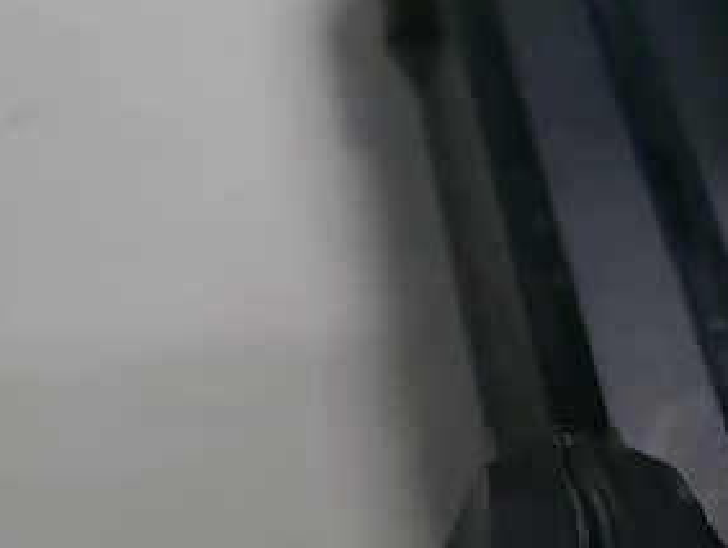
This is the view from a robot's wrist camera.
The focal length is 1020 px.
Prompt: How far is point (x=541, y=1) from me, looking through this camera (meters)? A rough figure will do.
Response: 0.14 meters

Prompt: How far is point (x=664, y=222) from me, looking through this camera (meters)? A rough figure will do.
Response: 0.12 meters

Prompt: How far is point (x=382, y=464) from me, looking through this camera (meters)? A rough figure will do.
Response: 0.13 meters

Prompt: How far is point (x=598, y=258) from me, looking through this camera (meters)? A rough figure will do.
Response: 0.11 meters

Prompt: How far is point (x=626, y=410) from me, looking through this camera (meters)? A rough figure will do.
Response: 0.10 meters

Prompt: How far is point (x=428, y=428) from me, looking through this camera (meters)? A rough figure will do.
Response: 0.13 meters

